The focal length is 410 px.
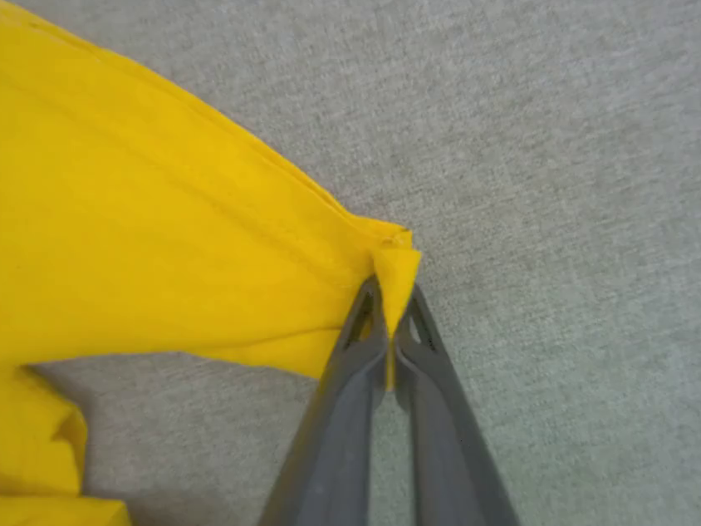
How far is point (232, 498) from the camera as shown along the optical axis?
0.447 feet

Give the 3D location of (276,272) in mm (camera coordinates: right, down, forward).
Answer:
(-19, 3, 112)

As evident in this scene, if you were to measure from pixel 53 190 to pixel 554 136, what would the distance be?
14.2 centimetres

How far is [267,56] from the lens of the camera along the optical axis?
126 millimetres

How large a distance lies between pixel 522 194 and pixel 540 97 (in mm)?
28

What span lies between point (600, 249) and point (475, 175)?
0.04 metres

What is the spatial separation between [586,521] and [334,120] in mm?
144

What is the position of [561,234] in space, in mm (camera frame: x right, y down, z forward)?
(62, -8, 116)

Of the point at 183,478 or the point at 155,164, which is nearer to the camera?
the point at 155,164

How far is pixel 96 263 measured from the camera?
11.6cm

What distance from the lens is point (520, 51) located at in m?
0.11

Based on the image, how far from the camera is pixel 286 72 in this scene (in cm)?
12.5

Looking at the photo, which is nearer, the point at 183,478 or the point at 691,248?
the point at 691,248

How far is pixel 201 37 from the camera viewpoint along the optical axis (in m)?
0.13

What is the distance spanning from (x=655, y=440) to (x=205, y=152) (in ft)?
0.50

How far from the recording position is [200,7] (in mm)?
128

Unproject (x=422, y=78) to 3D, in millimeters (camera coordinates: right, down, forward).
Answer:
(22, -55, 119)

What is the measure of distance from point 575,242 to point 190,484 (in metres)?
0.14

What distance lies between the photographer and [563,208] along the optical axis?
0.378 ft

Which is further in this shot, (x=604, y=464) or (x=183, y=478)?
(x=183, y=478)

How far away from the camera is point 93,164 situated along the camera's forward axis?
0.381ft
